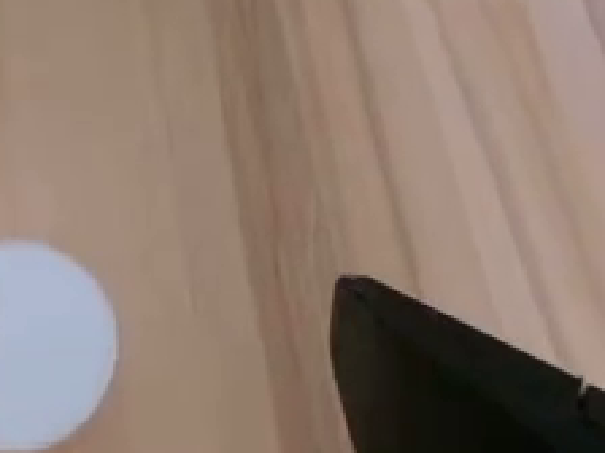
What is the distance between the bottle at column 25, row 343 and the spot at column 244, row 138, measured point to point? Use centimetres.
Approx. 12.5 centimetres.

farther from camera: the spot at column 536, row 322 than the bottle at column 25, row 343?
Yes.

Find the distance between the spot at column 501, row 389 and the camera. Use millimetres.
Approx. 82 millimetres.

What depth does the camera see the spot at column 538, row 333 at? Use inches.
Approx. 11.4 inches.

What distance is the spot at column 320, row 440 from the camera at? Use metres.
Approx. 0.257 metres.

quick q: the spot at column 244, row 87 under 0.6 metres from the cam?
Yes.

